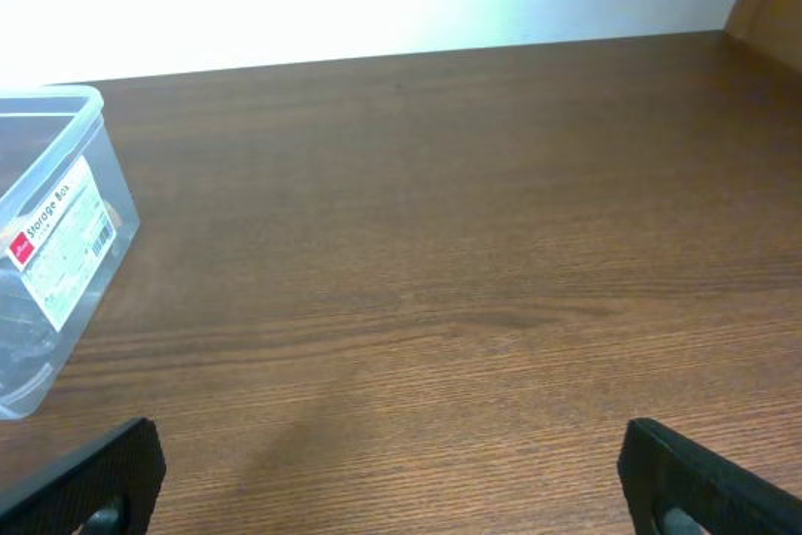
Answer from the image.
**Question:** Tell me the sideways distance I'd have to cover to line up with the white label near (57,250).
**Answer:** It's 169mm left.

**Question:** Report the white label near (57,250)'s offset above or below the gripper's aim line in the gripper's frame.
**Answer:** Move the gripper 24mm down.

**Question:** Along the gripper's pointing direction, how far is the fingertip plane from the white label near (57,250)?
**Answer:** About 153mm, forward only.

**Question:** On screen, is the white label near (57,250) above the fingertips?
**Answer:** Yes.

